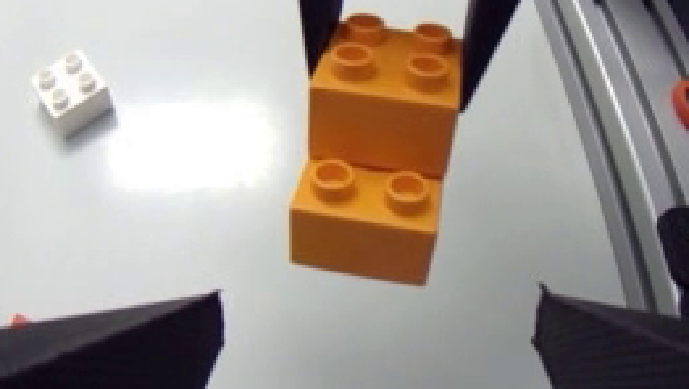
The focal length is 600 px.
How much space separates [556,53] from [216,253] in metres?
0.229

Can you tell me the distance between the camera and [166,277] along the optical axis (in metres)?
0.253

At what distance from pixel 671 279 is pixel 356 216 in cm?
18.7

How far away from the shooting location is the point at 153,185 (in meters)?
0.273

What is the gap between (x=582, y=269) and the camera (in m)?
0.279

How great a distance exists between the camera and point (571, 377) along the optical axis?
0.099m

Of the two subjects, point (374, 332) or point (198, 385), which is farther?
point (374, 332)

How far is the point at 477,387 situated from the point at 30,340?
212 millimetres

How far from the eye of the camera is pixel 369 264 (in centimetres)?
13.1

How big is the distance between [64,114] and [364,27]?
0.192 metres

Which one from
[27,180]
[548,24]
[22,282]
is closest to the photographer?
[22,282]

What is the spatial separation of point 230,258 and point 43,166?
4.19 inches

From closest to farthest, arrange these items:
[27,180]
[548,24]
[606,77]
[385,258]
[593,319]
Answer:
[593,319] → [385,258] → [27,180] → [606,77] → [548,24]

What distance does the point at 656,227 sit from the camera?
0.250m

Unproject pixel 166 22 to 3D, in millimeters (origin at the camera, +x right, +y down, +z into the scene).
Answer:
(-101, -96, 318)

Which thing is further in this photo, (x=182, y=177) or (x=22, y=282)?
(x=182, y=177)

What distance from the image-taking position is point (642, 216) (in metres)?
0.259

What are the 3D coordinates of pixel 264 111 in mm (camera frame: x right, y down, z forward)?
(-41, -41, 299)

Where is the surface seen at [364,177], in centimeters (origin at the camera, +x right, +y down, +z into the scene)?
(0.4, -0.4, 13.0)

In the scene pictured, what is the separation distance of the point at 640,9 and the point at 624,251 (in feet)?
0.504

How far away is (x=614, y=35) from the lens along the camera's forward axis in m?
0.310

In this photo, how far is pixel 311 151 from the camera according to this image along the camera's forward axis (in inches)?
5.18

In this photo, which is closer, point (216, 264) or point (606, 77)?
point (216, 264)
